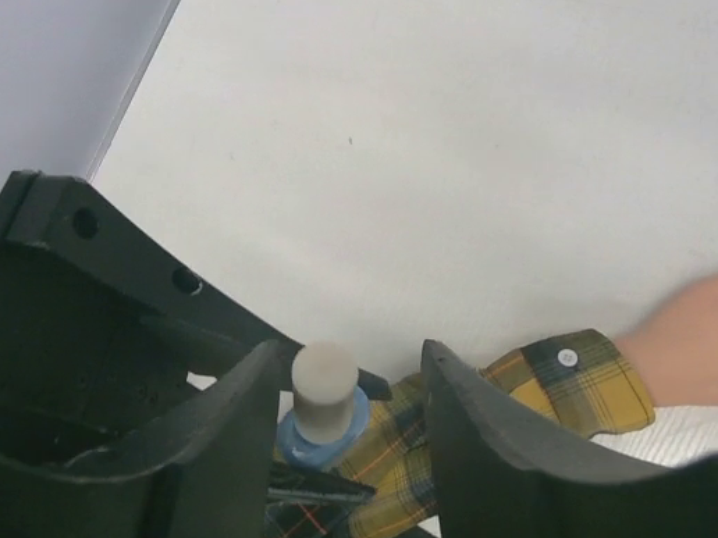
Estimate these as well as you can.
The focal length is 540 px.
[request] Where along the depth axis is the surface at 274,218, counting from the camera?
[reply] around 52 centimeters
[request] Let me know the depth of the surface at 465,487.
[reply] around 9 centimeters
[request] Estimate how far from the lens the white cap at 323,370 is.
[reply] around 13 centimeters
[request] Please compute the straight-line distance between the surface at 274,218 and the white cap at 323,370.
[reply] around 40 centimeters
[request] Distance of the surface at 297,152 from the lens?
[reply] around 53 centimeters
[request] Compared with the surface at 163,29, is the surface at 521,70 farther from the camera? Return a boolean.
[reply] false
